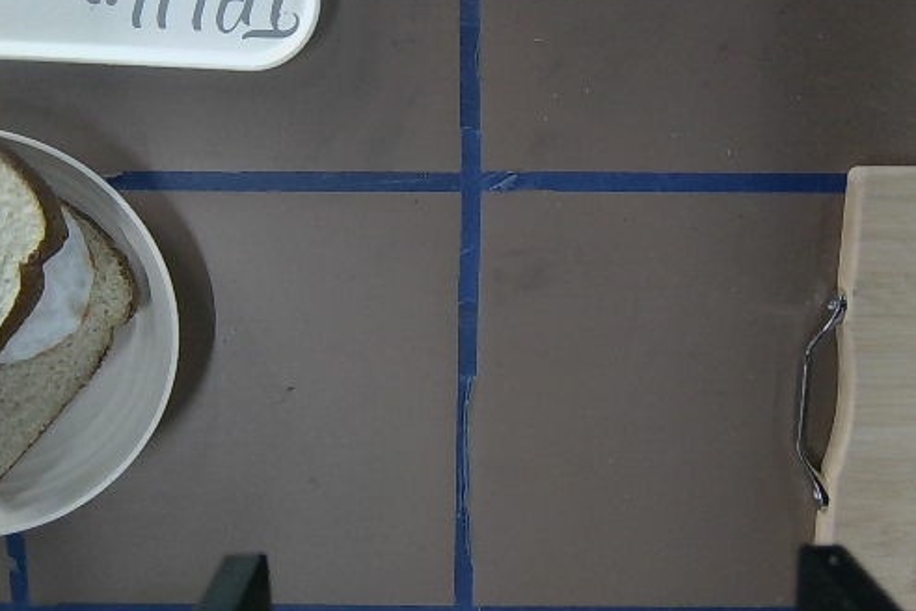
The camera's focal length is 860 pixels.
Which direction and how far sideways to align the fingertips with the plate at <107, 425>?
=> Left: 19.5 cm
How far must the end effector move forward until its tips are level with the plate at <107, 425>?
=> Around 27.6 cm
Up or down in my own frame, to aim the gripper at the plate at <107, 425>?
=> Down
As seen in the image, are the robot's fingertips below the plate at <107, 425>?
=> Yes
